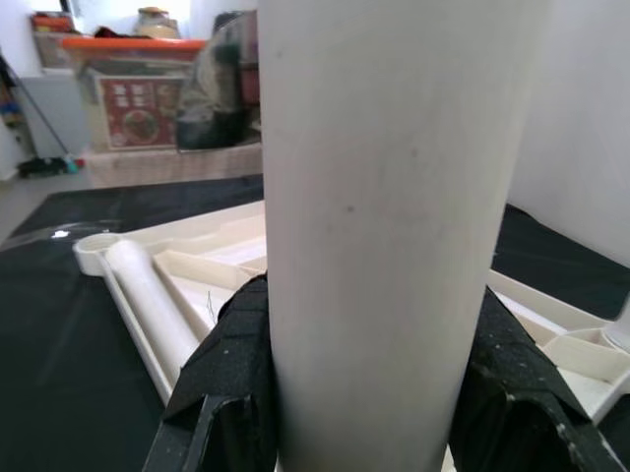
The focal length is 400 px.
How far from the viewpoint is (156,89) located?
3.165ft

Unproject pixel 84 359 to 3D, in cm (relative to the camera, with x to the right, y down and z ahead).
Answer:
(-20.1, 11.2, 34.4)

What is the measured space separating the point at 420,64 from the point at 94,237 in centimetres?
53.0

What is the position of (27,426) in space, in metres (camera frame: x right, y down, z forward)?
(-0.206, 0.140, 0.285)

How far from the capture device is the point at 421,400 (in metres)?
0.061

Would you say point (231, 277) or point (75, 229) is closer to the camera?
point (231, 277)

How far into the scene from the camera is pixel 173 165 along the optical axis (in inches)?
39.36

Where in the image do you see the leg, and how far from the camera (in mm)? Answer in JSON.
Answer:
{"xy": [395, 198], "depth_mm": 52}

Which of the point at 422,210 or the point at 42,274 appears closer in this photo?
the point at 422,210

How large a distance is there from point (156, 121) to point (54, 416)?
831 mm

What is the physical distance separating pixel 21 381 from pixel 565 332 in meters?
0.469

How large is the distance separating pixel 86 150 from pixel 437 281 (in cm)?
112.9

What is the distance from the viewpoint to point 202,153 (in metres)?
1.008

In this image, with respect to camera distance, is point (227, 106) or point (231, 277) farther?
point (227, 106)

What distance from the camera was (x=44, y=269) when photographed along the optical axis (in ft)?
1.579

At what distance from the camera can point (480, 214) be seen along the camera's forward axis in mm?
55

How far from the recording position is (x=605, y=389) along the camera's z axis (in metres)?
0.307

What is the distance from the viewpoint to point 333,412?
62 mm
